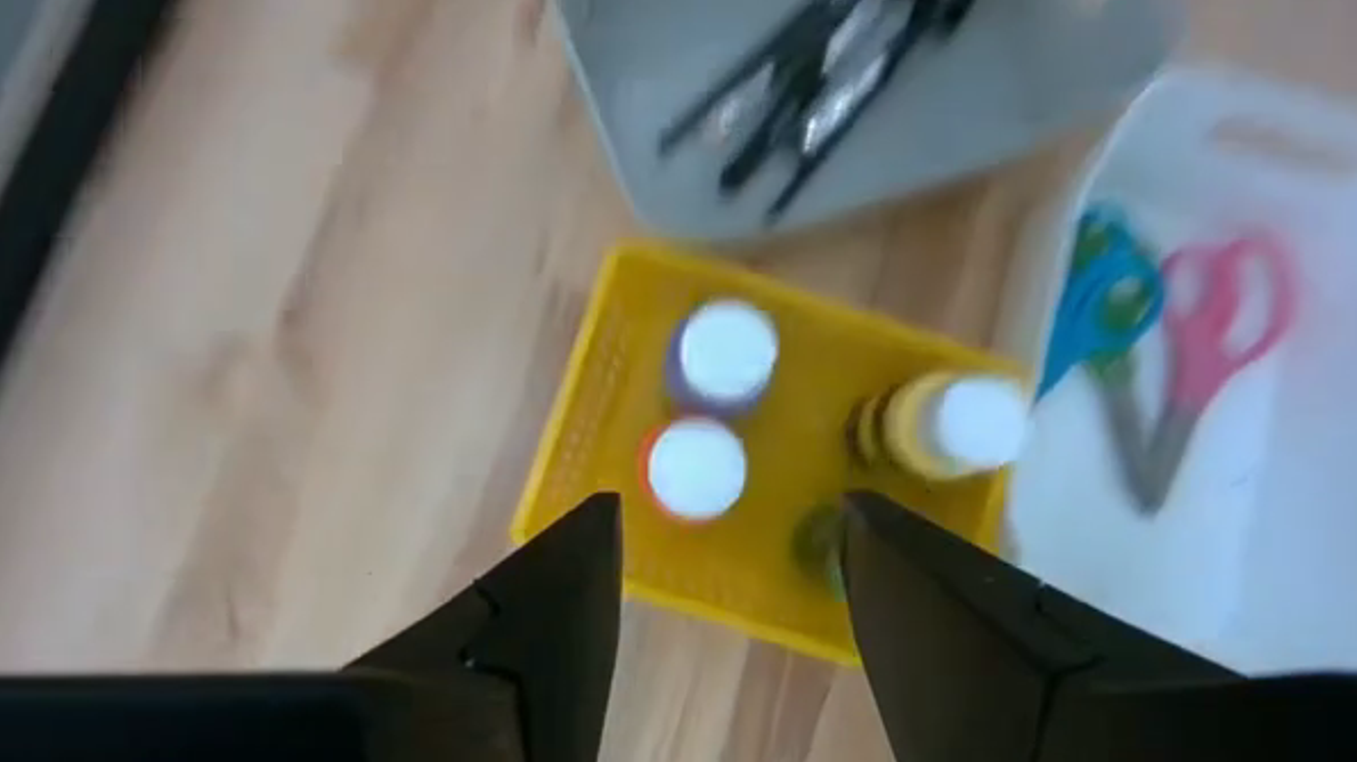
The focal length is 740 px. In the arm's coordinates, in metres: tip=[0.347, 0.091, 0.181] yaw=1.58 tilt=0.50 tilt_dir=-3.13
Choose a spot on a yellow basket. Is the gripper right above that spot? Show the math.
Yellow basket: pixel (712, 571)
Spot straight below the gripper: (713, 520)
Error right in the picture ≈ 0.004 m
Error up in the picture ≈ -0.021 m
Picture right, in the arm's axes = (cos(yaw), sin(yaw)) = (cos(1.58), sin(1.58)) = (-0.009, 1.000)
Picture up, in the arm's axes = (-sin(yaw), cos(yaw)) = (-1.000, -0.009)
Move = error right * picture right + error up * picture up = 0.004 * (-0.009, 1.000) + (-0.021) * (-1.000, -0.009) = (0.021, 0.004) m
Target = tip + move = (0.347, 0.091) + (0.021, 0.004) = (0.368, 0.095) m
Length of the move = sqrt(0.021^2 + 0.004^2) = 0.021 m
Lined up (within 0.02 m)? 0.021 >= 0.02, so no
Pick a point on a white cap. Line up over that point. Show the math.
White cap: pixel (699, 457)
Spot straight below the gripper: (713, 520)
Error right in the picture ≈ -0.004 m
Error up in the picture ≈ 0.017 m
Picture right, in the arm's axes = (cos(yaw), sin(yaw)) = (cos(1.58), sin(1.58)) = (-0.009, 1.000)
Picture up, in the arm's axes = (-sin(yaw), cos(yaw)) = (-1.000, -0.009)
Move = error right * picture right + error up * picture up = -0.004 * (-0.009, 1.000) + 0.017 * (-1.000, -0.009) = (-0.017, -0.004) m
Target = tip + move = (0.347, 0.091) + (-0.017, -0.004) = (0.330, 0.087) m
Length of the move = sqrt((-0.017)^2 + (-0.004)^2) = 0.017 m
Lined up before the move (within 0.02 m)? 0.017 < 0.02, so yes
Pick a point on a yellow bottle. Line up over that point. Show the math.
Yellow bottle: pixel (947, 423)
Spot straight below the gripper: (713, 520)
Error right in the picture ≈ 0.065 m
Error up in the picture ≈ 0.026 m
Picture right, in the arm's axes = (cos(yaw), sin(yaw)) = (cos(1.58), sin(1.58)) = (-0.009, 1.000)
Picture up, in the arm's axes = (-sin(yaw), cos(yaw)) = (-1.000, -0.009)
Move = error right * picture right + error up * picture up = 0.065 * (-0.009, 1.000) + 0.026 * (-1.000, -0.009) = (-0.027, 0.065) m
Target = tip + move = (0.347, 0.091) + (-0.027, 0.065) = (0.320, 0.156) m
Length of the move = sqrt((-0.027)^2 + 0.065^2) = 0.070 m
Lined up before the move (within 0.02 m)? 0.070 >= 0.02, so no
